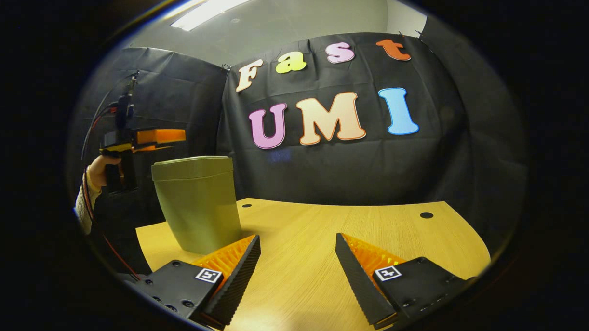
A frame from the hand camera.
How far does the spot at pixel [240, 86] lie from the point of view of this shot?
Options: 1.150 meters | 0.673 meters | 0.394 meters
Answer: 1.150 meters
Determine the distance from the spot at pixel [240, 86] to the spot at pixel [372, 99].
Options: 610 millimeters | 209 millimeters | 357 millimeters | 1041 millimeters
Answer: 1041 millimeters
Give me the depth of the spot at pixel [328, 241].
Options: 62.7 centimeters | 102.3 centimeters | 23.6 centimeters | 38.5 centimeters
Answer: 38.5 centimeters
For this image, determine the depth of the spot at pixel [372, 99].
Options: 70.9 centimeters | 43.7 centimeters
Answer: 70.9 centimeters
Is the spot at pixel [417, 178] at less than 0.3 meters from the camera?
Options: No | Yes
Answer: No
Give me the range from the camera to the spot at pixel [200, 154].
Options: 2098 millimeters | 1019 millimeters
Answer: 1019 millimeters
